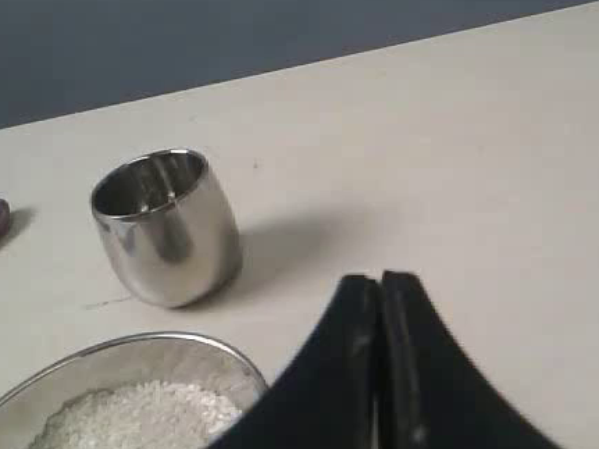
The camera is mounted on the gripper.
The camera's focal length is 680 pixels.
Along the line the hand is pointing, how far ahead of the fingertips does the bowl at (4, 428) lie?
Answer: 12.4 cm
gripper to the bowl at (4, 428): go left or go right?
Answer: Left
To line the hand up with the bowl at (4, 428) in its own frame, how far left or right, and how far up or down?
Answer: Left by 15.4 cm, then down by 13.8 cm
